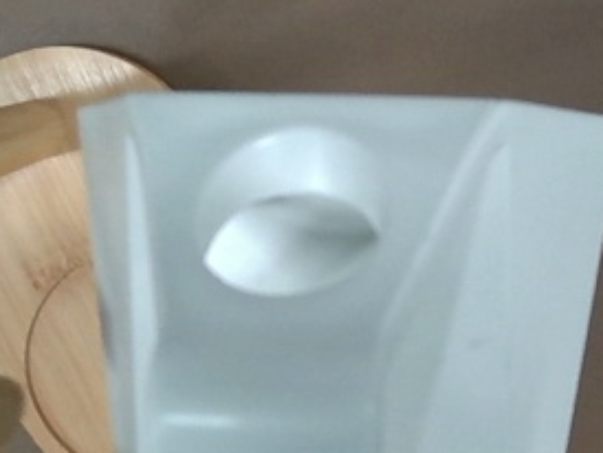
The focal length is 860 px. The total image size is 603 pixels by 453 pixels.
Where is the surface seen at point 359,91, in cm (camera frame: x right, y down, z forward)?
(2.6, -5.9, 38.0)

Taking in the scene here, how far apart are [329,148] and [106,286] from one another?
3.4 centimetres

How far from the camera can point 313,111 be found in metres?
0.103

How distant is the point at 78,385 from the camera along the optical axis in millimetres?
406

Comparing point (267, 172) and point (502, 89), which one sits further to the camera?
point (502, 89)

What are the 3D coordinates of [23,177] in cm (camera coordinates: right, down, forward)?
(-11.9, -2.1, 38.3)

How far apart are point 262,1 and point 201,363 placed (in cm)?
30.8

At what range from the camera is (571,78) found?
1.230ft

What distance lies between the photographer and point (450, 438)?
10.2 cm

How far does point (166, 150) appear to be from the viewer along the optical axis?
105 millimetres

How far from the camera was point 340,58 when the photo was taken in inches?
14.87

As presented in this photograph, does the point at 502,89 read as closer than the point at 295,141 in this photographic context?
No

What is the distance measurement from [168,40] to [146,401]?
30.8 centimetres

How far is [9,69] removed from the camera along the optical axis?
37.5cm

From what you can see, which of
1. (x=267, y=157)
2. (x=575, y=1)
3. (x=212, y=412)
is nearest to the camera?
(x=212, y=412)

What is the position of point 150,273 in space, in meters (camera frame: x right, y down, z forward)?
(-0.017, 0.006, 0.099)

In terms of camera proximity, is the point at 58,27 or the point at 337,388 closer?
the point at 337,388

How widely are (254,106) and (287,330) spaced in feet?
0.098

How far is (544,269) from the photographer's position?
0.107 m

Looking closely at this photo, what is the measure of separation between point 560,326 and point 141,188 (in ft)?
0.184

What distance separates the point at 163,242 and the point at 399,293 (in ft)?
0.091

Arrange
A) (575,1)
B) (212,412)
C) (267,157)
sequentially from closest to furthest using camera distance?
1. (212,412)
2. (267,157)
3. (575,1)

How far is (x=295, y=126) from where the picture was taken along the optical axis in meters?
0.103
